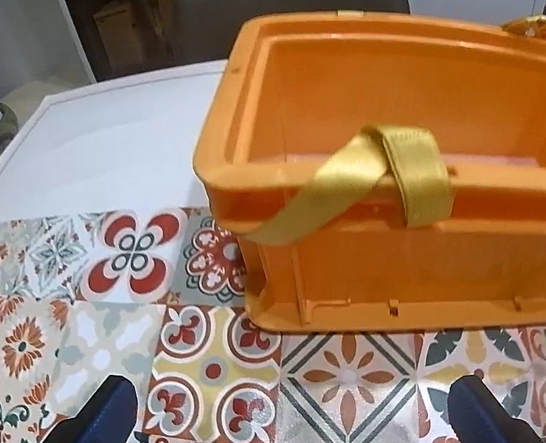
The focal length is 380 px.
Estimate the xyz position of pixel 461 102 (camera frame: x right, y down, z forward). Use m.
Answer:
(0.158, -0.106, 0.288)

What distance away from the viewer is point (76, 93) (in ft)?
1.838

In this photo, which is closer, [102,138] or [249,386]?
[249,386]

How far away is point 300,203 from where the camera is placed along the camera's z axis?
145 millimetres

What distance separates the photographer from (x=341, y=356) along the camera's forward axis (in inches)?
9.40

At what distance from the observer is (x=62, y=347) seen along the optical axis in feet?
0.873

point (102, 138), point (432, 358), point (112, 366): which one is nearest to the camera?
point (432, 358)

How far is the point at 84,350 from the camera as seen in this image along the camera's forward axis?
10.33 inches

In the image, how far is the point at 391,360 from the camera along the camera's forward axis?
0.232m

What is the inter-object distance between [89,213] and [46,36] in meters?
1.346

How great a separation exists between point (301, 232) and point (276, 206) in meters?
0.016

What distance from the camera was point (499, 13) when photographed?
733mm

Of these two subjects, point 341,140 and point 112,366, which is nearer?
point 112,366

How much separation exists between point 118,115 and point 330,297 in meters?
0.397

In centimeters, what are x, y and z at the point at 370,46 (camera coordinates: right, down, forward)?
(7.1, -13.5, 26.3)

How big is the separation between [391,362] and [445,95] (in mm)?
218

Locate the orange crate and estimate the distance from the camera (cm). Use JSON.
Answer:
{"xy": [446, 178], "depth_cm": 13.2}

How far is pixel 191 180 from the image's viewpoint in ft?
1.210
